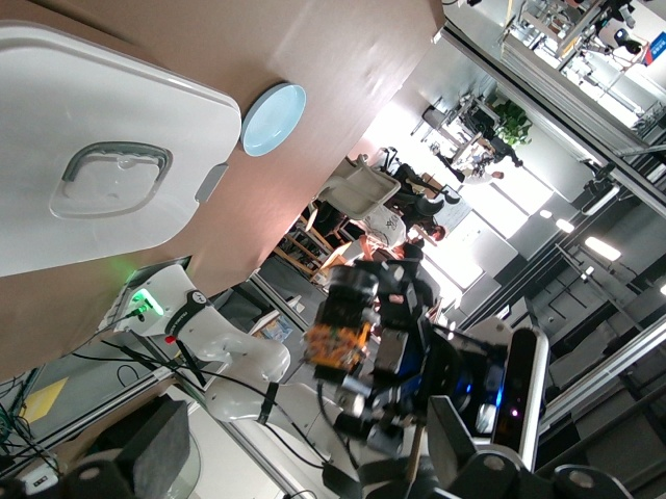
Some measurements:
How much more must the gripper move forward for its fingers to be level with the box at pixel (62, 94), in mm? Answer in a sentence.
Answer: Depth-wise, along the approach, the box at pixel (62, 94) lies in front of the fingers by 148 millimetres.
Left or right of the gripper: the box at pixel (62, 94)? Answer in a sentence.
Answer: With the gripper as reference, the box at pixel (62, 94) sits to the left.
Relative to the claw's center line in the wrist camera, how far up or down is the box at pixel (62, 94), in mm? Answer in a sentence.
Answer: Aligning the fingers with the box at pixel (62, 94), as seen in the wrist camera, takes a vertical move of 169 millimetres up.
